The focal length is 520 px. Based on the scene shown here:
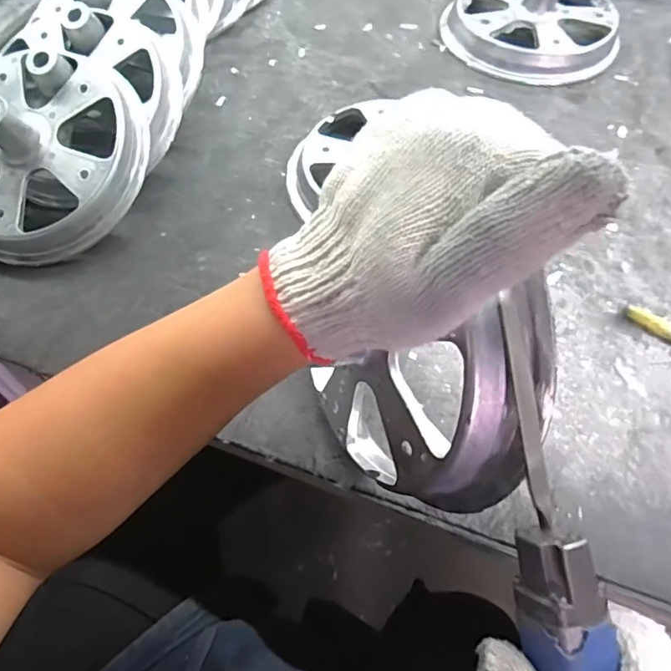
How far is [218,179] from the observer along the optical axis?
1.702ft

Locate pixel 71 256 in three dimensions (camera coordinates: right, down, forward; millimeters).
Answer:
(-247, -73, 440)

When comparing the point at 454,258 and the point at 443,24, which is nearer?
the point at 454,258

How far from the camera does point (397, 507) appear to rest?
38.1cm

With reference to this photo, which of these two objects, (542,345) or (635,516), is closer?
(542,345)

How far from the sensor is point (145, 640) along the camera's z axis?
0.433 m

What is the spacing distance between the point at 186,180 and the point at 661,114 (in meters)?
0.521

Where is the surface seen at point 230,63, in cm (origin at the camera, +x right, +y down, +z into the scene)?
(-13.6, -34.0, 61.7)

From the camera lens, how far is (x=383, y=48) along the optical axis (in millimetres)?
653

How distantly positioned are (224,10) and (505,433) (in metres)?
0.620

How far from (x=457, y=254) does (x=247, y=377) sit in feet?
0.389

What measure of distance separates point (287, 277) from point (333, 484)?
0.202 meters

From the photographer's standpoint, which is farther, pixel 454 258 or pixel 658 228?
pixel 658 228

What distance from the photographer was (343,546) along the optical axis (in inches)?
41.05

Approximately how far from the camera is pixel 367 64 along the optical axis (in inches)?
24.89

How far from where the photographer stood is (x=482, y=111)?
0.247 m

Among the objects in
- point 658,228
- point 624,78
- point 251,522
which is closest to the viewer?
point 658,228

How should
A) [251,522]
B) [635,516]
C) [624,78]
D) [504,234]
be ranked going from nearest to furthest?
1. [504,234]
2. [635,516]
3. [624,78]
4. [251,522]

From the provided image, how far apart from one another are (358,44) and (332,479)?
547 mm

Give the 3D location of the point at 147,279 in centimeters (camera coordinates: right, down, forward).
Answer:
(-17.6, -5.2, 44.8)

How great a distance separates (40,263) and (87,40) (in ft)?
0.752

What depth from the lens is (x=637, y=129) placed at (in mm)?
609

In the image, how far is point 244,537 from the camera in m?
0.942
